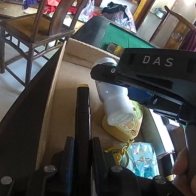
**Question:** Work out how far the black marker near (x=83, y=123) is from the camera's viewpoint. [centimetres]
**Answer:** 12.6

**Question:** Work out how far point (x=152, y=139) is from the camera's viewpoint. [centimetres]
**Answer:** 17.6

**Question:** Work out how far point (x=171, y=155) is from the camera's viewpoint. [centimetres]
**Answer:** 17.7

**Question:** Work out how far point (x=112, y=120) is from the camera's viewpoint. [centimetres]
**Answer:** 15.1

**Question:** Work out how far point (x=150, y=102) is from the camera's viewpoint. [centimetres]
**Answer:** 15.1

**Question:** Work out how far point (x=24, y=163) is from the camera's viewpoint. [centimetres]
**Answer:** 11.1

